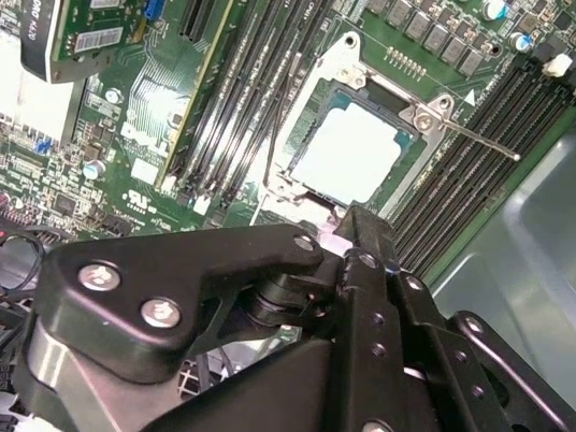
The width across the cpu works out to 45 millimeters.
From the cpu located at x=351, y=149 to the thin lever located at x=475, y=138 it is 65 millimeters.
From the viewpoint of this photo, the cpu is 223 millimeters away.
